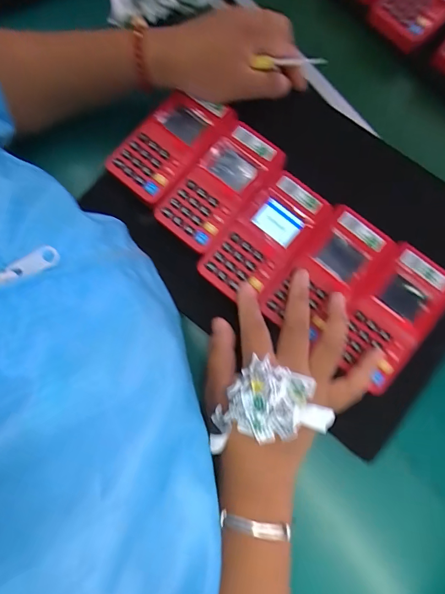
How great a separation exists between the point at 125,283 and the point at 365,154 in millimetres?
295

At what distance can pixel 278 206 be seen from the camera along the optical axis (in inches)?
12.87

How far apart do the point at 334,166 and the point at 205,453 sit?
13.59 inches

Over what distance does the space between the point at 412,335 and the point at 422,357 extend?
25 millimetres

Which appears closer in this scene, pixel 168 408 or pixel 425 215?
pixel 168 408

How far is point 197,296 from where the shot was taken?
0.324 meters

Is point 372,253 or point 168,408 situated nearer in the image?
point 168,408

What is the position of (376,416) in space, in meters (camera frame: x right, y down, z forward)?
(0.127, 0.099, 0.303)

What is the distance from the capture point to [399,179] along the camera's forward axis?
1.231 feet

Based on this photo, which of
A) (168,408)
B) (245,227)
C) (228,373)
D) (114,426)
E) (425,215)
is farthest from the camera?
(425,215)

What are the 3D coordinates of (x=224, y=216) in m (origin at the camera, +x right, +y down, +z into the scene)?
(0.002, -0.071, 0.324)

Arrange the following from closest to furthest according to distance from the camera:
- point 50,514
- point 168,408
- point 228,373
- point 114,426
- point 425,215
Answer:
point 50,514, point 114,426, point 168,408, point 228,373, point 425,215

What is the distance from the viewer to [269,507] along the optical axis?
24.5cm

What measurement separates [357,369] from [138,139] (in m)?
0.274

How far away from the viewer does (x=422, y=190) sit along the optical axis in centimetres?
36.3

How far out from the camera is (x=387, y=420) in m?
0.304

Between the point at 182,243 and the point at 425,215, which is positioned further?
the point at 425,215

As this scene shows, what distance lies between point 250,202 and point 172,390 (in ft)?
0.589

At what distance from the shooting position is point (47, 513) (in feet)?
0.465

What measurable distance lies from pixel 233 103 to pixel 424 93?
0.224 metres

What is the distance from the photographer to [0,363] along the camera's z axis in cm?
16.9

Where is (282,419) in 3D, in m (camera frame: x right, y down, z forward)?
(0.038, 0.078, 0.236)

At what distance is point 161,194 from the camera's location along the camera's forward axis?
1.074 feet
